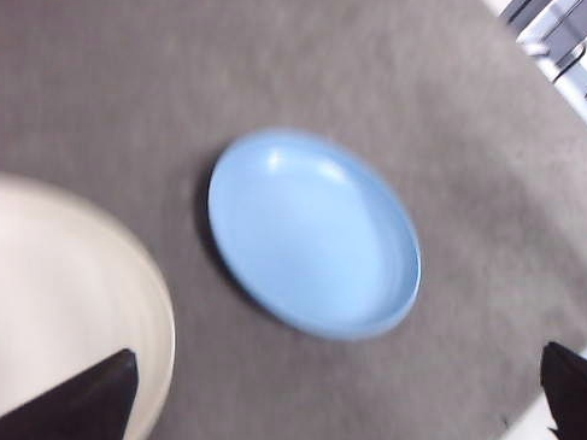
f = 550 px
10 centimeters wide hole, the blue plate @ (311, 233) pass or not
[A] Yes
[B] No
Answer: B
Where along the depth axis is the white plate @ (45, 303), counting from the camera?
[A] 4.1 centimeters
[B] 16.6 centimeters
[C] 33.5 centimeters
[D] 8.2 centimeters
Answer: C
